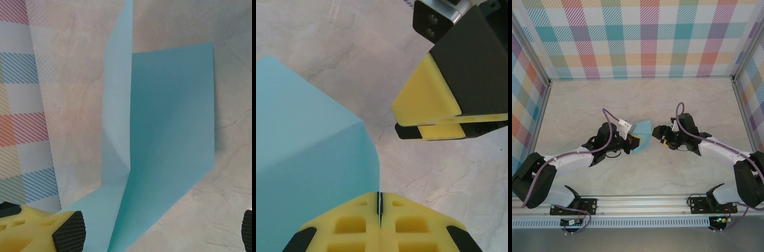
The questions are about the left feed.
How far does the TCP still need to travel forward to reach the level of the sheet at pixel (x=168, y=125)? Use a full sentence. Moving straight along its axis, the tool tip reaches the level of the sheet at pixel (x=168, y=125) after 0.141 meters.
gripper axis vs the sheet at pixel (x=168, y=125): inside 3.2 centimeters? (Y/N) Y
